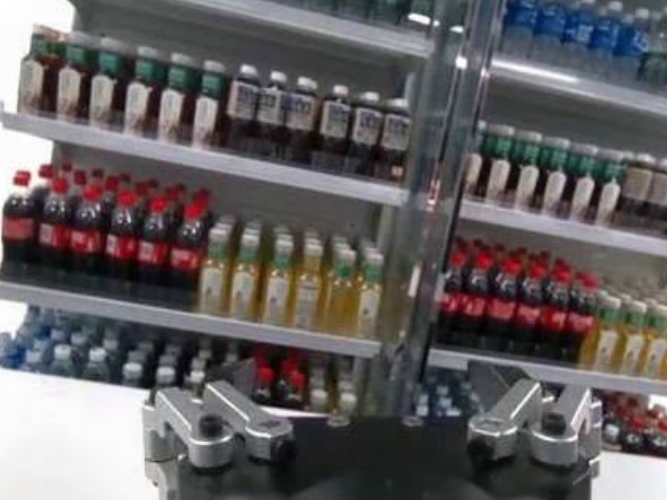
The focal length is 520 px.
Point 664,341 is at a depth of 132 cm.
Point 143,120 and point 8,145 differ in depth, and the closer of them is point 143,120.
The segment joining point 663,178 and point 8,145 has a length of 184 cm.
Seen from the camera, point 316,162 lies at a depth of 120 cm.
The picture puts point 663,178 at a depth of 130 cm.
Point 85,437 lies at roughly 52 cm from the camera.
